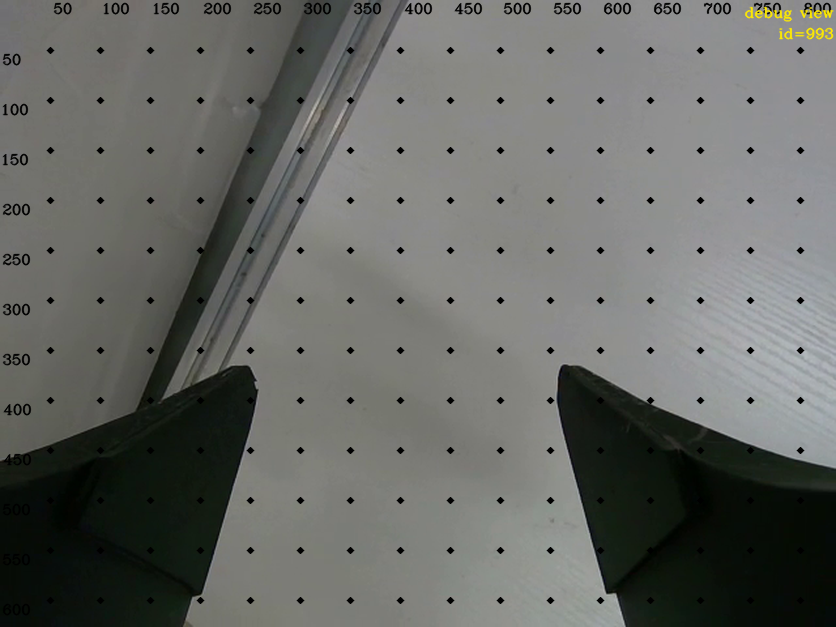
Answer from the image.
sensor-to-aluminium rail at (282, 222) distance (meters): 0.32
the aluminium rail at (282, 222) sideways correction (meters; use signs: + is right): -0.08
